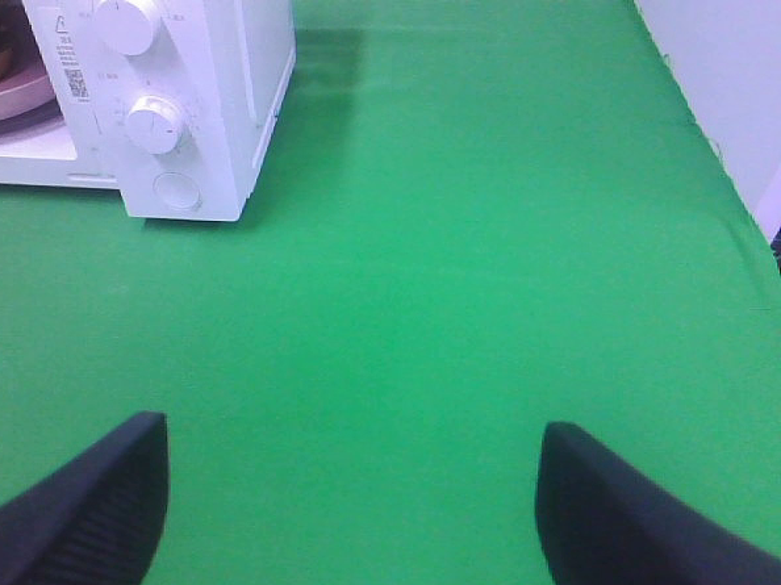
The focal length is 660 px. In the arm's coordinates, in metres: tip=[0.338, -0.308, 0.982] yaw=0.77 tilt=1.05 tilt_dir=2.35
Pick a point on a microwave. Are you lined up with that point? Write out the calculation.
Microwave: pixel (203, 92)
Where the gripper would land if lowered straight down: below the image
Error right in the image ≈ -0.104 m
Error up in the image ≈ 0.344 m
Image right, in the arm's axes = (cos(yaw), sin(yaw)) = (cos(0.77), sin(0.77)) = (0.718, 0.696)
Image up, in the arm's axes = (-sin(yaw), cos(yaw)) = (-0.696, 0.718)
Move = error right × image right + error up × image up = -0.104 × (0.718, 0.696) + 0.344 × (-0.696, 0.718) = (-0.314, 0.175) m
Target = tip + move = (0.338, -0.308) + (-0.314, 0.175) = (0.024, -0.133) m
Length of the move = √((-0.314)² + 0.175²) = 0.359 m
Lined up (within 0.02 m)? 0.359 ≥ 0.02, so no
